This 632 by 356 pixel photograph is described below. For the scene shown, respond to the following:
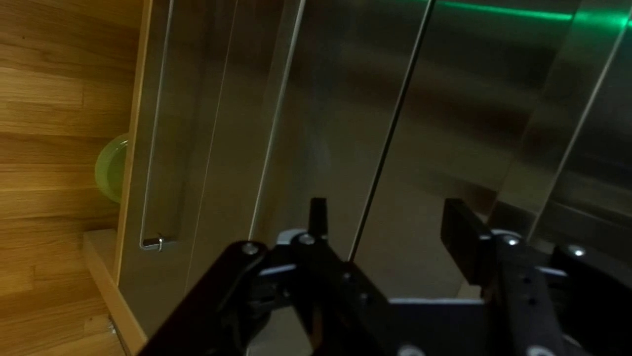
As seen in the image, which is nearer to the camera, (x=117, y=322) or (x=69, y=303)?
(x=117, y=322)

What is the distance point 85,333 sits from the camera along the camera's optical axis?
88.6 cm

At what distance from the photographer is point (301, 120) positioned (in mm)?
295

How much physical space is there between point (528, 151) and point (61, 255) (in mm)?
911

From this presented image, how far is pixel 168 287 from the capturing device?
0.502 meters

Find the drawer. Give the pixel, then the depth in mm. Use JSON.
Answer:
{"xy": [459, 138], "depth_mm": 206}

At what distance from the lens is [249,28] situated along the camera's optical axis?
350 millimetres

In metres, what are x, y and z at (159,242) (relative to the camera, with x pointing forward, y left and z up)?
(0.506, 0.222, -0.089)

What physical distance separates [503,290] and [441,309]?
0.016 meters

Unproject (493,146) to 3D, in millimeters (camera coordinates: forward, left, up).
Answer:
(193, -93, 17)

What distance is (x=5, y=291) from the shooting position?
731mm

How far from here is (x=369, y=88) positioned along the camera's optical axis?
251 mm

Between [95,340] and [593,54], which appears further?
[95,340]

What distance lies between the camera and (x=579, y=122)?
0.150 meters

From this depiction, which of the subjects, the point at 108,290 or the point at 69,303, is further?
the point at 69,303

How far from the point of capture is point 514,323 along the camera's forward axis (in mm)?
77

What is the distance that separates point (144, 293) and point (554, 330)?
0.605m

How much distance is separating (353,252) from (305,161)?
8.3 centimetres
